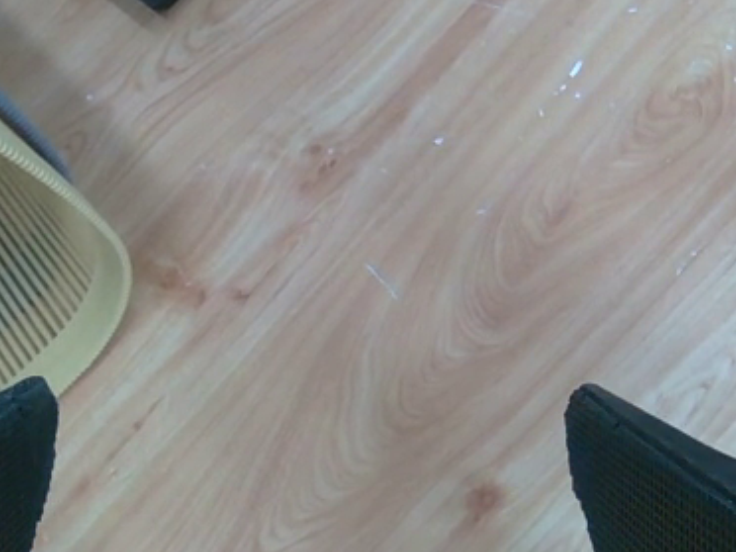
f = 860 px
Estimate depth: pixel 70,525. 378 mm
Please determine how far apart pixel 222,323 and pixel 337,88 are. 127 mm
What's the depth of pixel 576,194 in this frame? 383 mm
distance camera pixel 337,88 416 mm
Compute the depth of pixel 234,363 in camera coordinates. 387 mm
Measure pixel 576,194 to pixel 70,525, straight line. 272 mm
